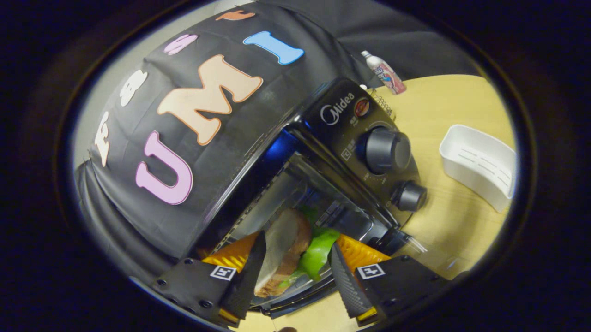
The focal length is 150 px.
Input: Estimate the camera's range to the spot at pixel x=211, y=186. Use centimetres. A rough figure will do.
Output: 51 cm.
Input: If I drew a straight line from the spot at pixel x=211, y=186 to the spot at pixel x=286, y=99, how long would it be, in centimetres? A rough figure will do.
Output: 48 cm.
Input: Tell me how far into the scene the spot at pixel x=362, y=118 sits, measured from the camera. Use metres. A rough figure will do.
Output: 0.09 m.
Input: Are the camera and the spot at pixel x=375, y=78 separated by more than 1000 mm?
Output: Nope.
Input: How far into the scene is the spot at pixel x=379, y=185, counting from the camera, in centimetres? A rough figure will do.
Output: 10 cm.
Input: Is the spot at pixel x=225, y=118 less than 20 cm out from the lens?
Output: Nope.
